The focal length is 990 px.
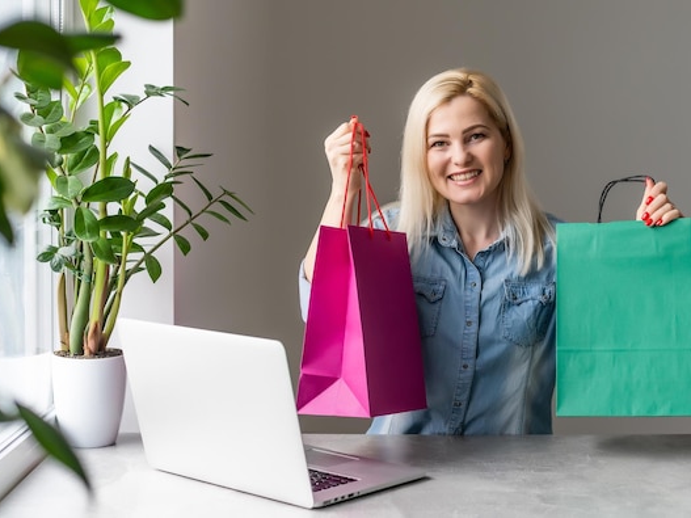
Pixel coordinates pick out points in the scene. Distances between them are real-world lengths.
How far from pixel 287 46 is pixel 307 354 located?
1605 millimetres

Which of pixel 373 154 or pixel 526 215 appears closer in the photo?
pixel 526 215

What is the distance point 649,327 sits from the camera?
1603 millimetres

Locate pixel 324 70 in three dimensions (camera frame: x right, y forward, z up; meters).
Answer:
(-0.06, 2.94, 0.56)

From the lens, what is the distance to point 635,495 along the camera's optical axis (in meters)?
1.39

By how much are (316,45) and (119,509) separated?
1898mm

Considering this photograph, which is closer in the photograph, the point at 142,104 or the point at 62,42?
the point at 62,42

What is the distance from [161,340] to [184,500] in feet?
0.75

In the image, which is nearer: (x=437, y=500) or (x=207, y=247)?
(x=437, y=500)

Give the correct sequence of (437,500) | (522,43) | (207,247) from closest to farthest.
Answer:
1. (437,500)
2. (207,247)
3. (522,43)

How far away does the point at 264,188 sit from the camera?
9.50 ft

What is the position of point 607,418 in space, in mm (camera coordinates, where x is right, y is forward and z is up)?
(824, 3095, -503)

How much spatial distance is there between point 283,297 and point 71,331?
1299 millimetres

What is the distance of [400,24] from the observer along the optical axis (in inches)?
116

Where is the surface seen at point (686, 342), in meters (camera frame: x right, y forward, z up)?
(0.55, 1.60, -0.14)

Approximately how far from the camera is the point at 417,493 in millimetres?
1382

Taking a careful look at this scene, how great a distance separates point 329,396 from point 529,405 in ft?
1.89

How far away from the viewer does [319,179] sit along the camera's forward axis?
2.95 meters

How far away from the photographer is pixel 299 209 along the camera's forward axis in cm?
294

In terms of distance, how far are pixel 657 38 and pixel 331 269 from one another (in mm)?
1896

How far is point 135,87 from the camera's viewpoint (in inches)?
75.0

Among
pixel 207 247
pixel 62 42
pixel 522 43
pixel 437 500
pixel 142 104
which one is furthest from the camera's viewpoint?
pixel 522 43

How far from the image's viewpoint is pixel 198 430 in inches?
56.0
